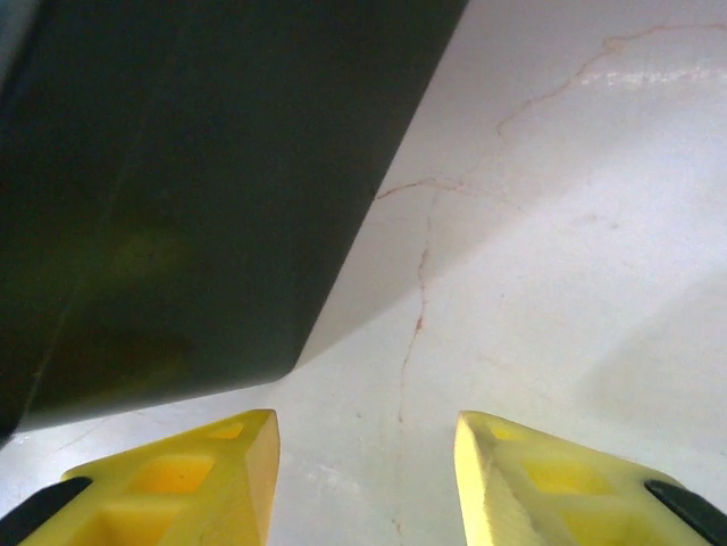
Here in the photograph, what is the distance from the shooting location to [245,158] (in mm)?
72

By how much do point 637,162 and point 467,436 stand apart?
67 mm

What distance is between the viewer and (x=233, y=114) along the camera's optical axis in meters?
0.066

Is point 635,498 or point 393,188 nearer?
point 635,498

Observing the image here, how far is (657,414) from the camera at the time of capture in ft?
0.287

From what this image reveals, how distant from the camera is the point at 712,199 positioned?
0.287 ft

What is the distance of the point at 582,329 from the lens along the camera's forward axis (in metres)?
0.094

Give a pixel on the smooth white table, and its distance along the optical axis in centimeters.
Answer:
(568,228), 9.8 centimeters

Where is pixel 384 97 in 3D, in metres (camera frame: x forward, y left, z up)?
(0.099, -0.005, 0.039)

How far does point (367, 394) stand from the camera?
0.112 metres

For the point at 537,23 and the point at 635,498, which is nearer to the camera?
the point at 635,498

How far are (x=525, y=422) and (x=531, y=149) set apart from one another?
6.1cm

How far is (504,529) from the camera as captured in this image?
0.064 meters

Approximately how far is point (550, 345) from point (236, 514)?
0.070m

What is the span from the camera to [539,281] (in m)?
0.099

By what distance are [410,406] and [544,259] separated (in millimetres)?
46

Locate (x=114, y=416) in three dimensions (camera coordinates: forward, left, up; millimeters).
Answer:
(147, 82, -48)

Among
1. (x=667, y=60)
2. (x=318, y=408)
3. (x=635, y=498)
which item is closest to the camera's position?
(x=635, y=498)
